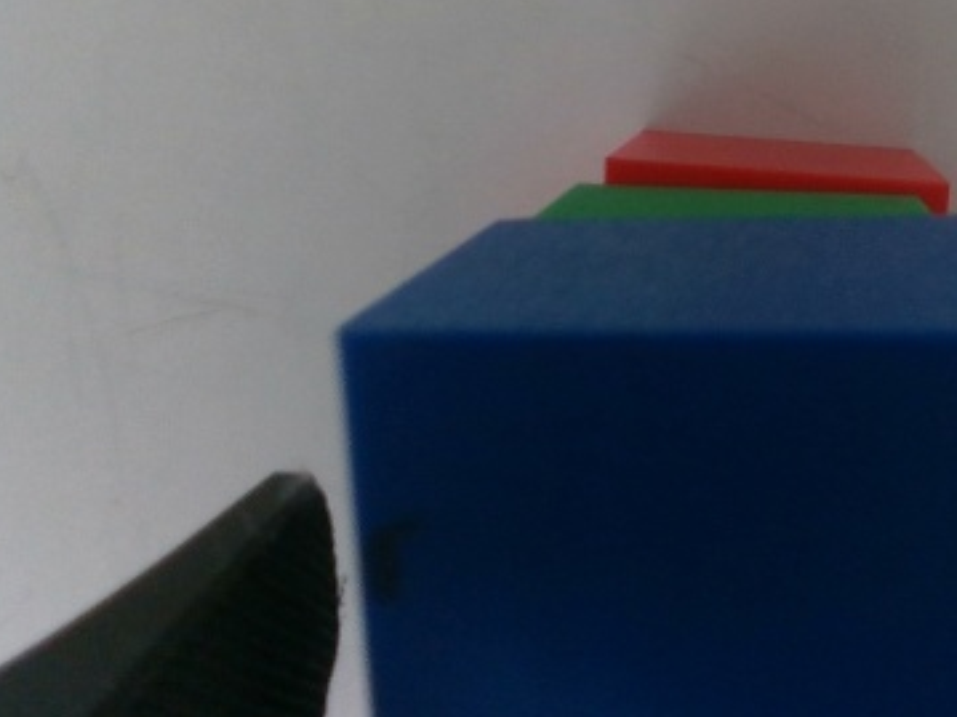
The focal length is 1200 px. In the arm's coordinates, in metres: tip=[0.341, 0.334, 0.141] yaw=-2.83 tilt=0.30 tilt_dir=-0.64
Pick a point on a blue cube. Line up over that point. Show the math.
Blue cube: at (723, 465)
Where the gripper would land: (692, 564)
Offset right in the image: about 0.005 m
Offset up in the image: about 0.015 m
Image right, in the arm's axes = (cos(yaw), sin(yaw)) = (cos(-2.83), sin(-2.83)) = (-0.952, -0.307)
Image up, in the arm's axes = (-sin(yaw), cos(yaw)) = (0.307, -0.952)
Move = offset right * image right + offset up * image up = 0.005 * (-0.952, -0.307) + 0.015 * (0.307, -0.952) = (0.000, -0.016) m
Goal = tip + move = (0.341, 0.334) + (0.000, -0.016) = (0.341, 0.318) m
Length of the move = sqrt(0.000^2 + (-0.016)^2) = 0.016 m
Lined up already (within 0.02 m)? 0.016 < 0.02, so yes
